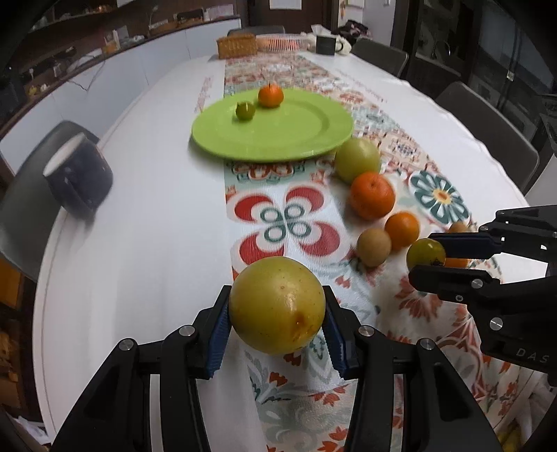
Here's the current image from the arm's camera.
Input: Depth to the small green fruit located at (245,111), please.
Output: Maybe 26.0 cm.
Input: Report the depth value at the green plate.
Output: Its depth is about 24.5 cm.
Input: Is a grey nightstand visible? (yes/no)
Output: no
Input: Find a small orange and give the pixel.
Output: (271,95)
